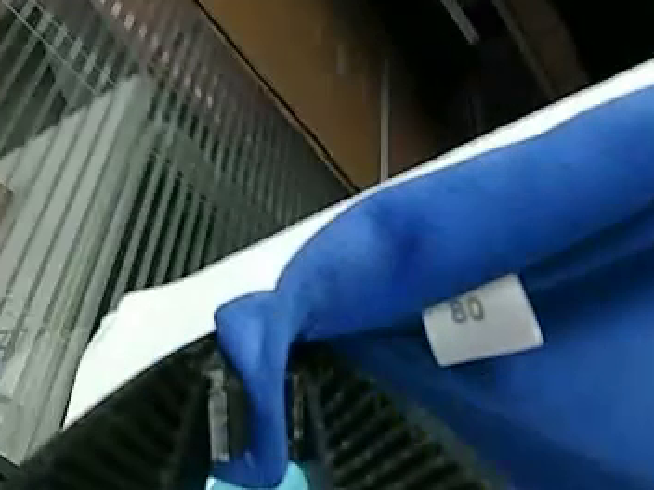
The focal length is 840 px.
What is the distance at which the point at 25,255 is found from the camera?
749 mm

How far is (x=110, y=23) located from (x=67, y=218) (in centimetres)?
29.1

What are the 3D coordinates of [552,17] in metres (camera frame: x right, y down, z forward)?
(0.329, -0.333, 1.244)

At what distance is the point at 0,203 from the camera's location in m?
0.748

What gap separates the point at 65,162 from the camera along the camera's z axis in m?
0.829

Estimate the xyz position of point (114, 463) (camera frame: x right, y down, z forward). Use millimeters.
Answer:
(-25, 25, 98)

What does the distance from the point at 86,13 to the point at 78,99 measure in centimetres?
12.6

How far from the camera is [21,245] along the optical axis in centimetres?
74.7

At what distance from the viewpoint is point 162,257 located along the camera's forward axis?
0.880 m

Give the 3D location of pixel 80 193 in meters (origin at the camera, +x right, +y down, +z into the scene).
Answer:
(-0.245, -0.051, 0.829)

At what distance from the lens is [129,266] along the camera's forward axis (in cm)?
83.4

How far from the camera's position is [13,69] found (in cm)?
82.4

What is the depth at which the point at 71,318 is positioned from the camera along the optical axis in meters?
0.747

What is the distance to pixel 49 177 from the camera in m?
0.806

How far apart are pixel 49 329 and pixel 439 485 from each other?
2.249ft
